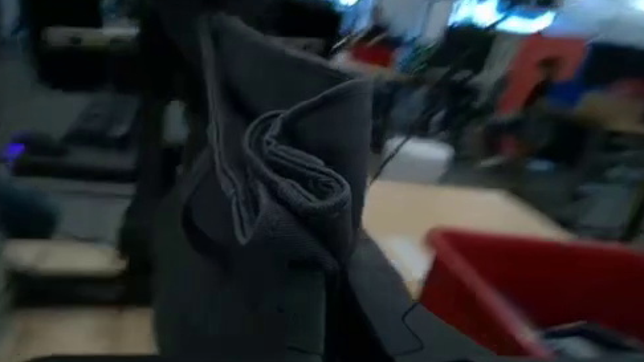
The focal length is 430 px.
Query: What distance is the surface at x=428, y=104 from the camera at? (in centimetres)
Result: Approximately 464.9 cm
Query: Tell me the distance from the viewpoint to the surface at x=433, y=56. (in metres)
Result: Approximately 4.566 m
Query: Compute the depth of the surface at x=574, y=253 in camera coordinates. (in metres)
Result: Approximately 0.727 m
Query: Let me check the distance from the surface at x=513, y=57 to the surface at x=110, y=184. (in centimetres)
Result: Approximately 429.0 cm
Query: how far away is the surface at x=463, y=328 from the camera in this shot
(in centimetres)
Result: Approximately 54.4 cm
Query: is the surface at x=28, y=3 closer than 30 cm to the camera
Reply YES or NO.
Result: YES
